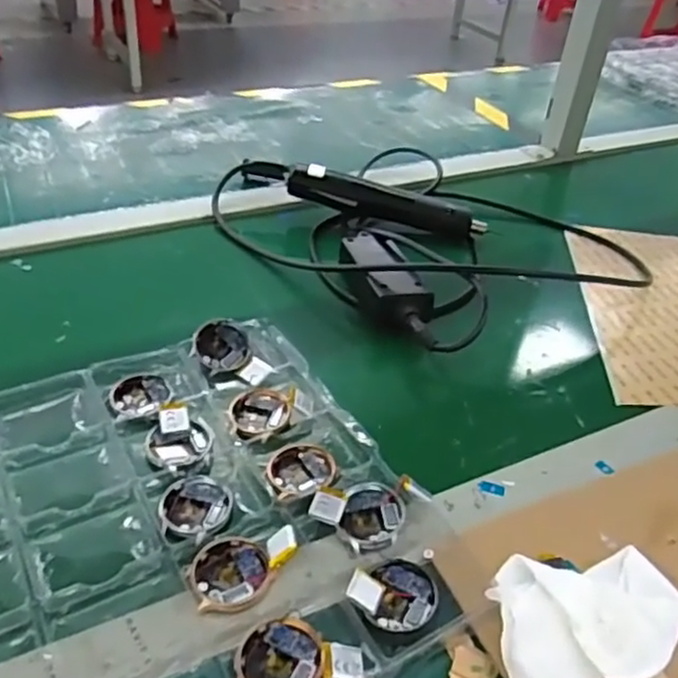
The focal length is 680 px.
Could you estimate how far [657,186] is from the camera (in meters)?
1.005

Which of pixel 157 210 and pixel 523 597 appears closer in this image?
pixel 523 597

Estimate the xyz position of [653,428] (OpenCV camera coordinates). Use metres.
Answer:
(0.237, 0.068, 0.516)

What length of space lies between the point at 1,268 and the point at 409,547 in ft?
1.485

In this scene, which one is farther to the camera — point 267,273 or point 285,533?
point 267,273

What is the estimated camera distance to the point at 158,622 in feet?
1.211

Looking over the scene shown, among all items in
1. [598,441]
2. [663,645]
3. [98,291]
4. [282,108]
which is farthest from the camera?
[282,108]

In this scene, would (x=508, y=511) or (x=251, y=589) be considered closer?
(x=251, y=589)

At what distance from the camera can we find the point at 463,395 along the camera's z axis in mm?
544

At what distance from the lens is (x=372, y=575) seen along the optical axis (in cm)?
38.7

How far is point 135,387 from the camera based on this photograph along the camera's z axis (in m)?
0.510

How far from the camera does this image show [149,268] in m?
0.660

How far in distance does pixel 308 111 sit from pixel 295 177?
0.287 meters

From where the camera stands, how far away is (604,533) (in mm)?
424

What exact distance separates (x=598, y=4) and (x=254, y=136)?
444 mm

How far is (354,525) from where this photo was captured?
421 mm

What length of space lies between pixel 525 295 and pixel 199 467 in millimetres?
371

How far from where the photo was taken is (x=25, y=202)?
0.704 m

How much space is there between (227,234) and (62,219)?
165 mm

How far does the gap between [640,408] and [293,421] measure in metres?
0.275

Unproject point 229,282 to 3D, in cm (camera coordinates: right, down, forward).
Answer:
(-10.4, -5.4, 65.3)

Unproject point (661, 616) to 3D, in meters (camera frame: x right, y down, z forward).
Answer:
(0.176, 0.151, 0.372)

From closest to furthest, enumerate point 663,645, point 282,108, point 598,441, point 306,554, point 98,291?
point 663,645
point 306,554
point 598,441
point 98,291
point 282,108
